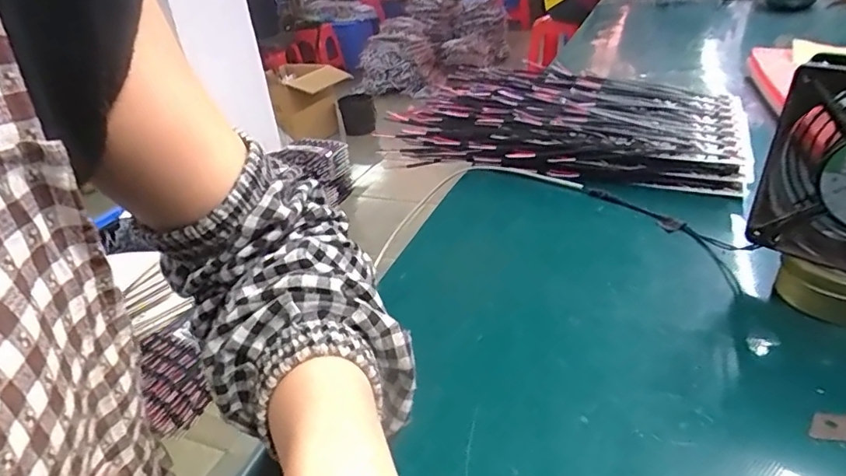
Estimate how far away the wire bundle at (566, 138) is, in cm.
61.4
